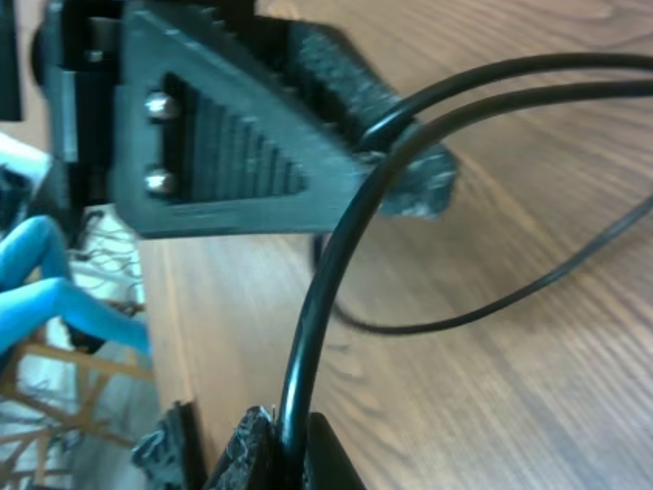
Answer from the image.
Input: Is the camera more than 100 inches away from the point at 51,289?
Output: No
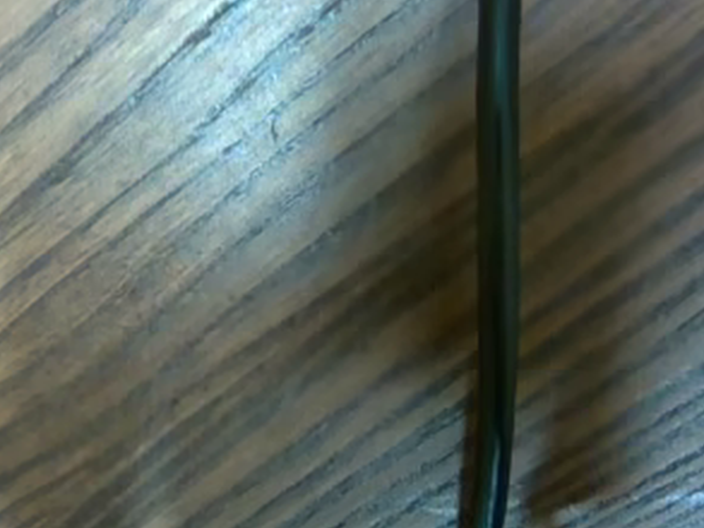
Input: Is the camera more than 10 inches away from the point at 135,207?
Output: No
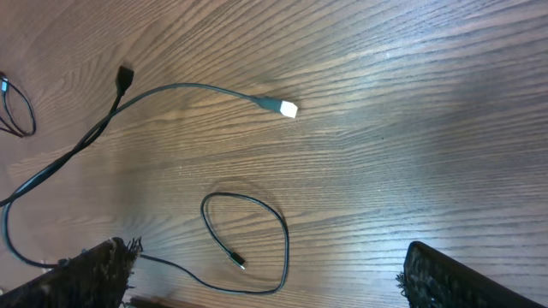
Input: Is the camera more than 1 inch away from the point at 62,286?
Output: Yes
